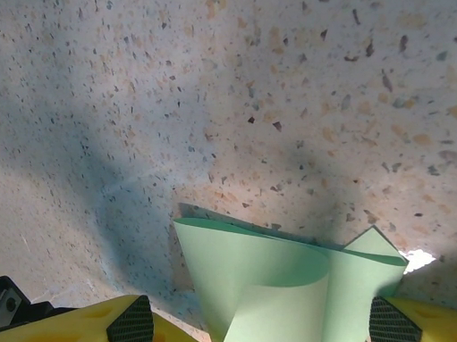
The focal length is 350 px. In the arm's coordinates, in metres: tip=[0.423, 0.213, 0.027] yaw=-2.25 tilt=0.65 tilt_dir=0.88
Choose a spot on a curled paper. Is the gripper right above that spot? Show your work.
Curled paper: at (275, 304)
Spot straight below the gripper: (292, 282)
Gap right in the picture ≈ -0.005 m
Gap up in the picture ≈ -0.010 m
Picture right, in the arm's axes = (cos(yaw), sin(yaw)) = (cos(-2.25), sin(-2.25)) = (-0.628, -0.778)
Picture up, in the arm's axes = (-sin(yaw), cos(yaw)) = (0.778, -0.628)
Move = gap right × picture right + gap up × picture up = -0.005 × (-0.628, -0.778) + (-0.010) × (0.778, -0.628) = (-0.005, 0.010) m
New position = tip + move = (0.423, 0.213) + (-0.005, 0.010) = (0.418, 0.223) m
Distance to move = √((-0.005)² + 0.010²) = 0.011 m
Lined up (within 0.02 m)? 0.011 < 0.02, so yes
